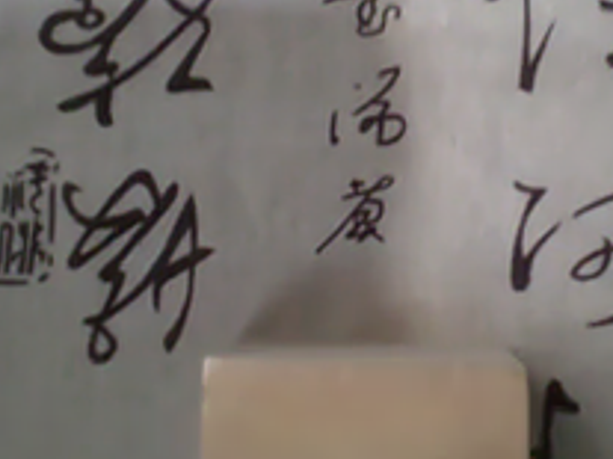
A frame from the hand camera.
Would the wooden cube near <362, 427> be more than 20 inches from the camera in this shot? Return JSON.
Answer: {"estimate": false}
Estimate the camera's range to the point at <490, 356>. Report lengths in inches. Return JSON.
Answer: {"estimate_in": 10.4}
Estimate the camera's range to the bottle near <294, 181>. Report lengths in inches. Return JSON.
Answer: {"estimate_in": null}
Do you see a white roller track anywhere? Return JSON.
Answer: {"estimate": false}
distance camera the point at <522, 158>
Report lengths in inches. Return JSON.
Answer: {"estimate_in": 11.9}
